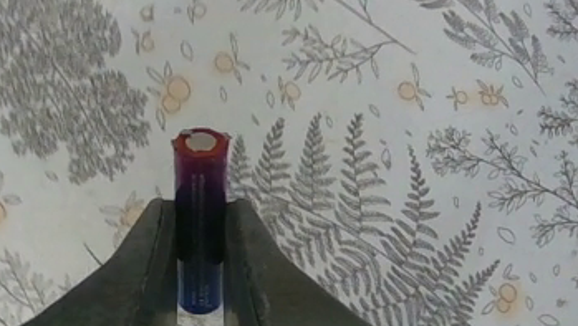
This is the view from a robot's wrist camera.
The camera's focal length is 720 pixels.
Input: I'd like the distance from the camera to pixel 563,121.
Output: Depth: 14.4 in.
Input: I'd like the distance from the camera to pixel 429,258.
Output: Depth: 13.5 in.
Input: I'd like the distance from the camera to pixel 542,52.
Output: Depth: 14.4 in.
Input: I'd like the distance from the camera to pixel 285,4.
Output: Depth: 13.1 in.
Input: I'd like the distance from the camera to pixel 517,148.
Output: Depth: 14.1 in.
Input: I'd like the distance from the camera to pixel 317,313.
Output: Depth: 3.5 in.
